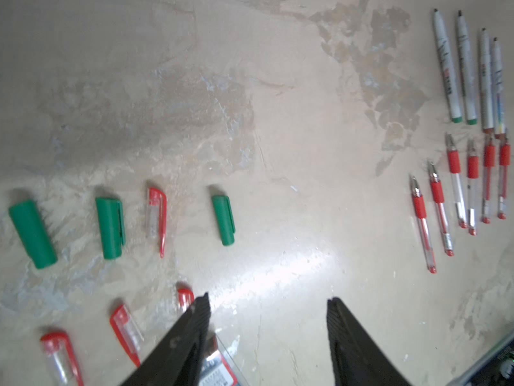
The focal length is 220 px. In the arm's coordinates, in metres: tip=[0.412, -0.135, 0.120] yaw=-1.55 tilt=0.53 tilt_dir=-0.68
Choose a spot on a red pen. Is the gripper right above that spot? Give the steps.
Red pen: pixel (418, 198)
Going straight down, the gripper lands at: (225, 242)
Gap right in the image: about 0.244 m
Gap up in the image: about 0.024 m
Image right, in the arm's axes = (cos(yaw), sin(yaw)) = (cos(-1.55), sin(-1.55)) = (0.021, -1.000)
Image up, in the arm's axes = (-sin(yaw), cos(yaw)) = (1.000, 0.021)
Move = gap right * image right + gap up * image up = 0.244 * (0.021, -1.000) + 0.024 * (1.000, 0.021) = (0.029, -0.243) m
Goal = tip + move = (0.412, -0.135) + (0.029, -0.243) = (0.441, -0.378) m
Length of the move = sqrt(0.029^2 + (-0.243)^2) = 0.245 m
Lined up (within 0.02 m)? 0.245 >= 0.02, so no
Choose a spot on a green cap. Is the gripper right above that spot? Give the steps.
Green cap: pixel (24, 212)
Going straight down, the gripper lands at: (225, 242)
Gap right in the image: about -0.125 m
Gap up in the image: about 0.034 m
Image right, in the arm's axes = (cos(yaw), sin(yaw)) = (cos(-1.55), sin(-1.55)) = (0.021, -1.000)
Image up, in the arm's axes = (-sin(yaw), cos(yaw)) = (1.000, 0.021)
Move = gap right * image right + gap up * image up = -0.125 * (0.021, -1.000) + 0.034 * (1.000, 0.021) = (0.031, 0.126) m
Goal = tip + move = (0.412, -0.135) + (0.031, 0.126) = (0.443, -0.009) m
Length of the move = sqrt(0.031^2 + 0.126^2) = 0.130 m
Lined up (within 0.02 m)? 0.130 >= 0.02, so no
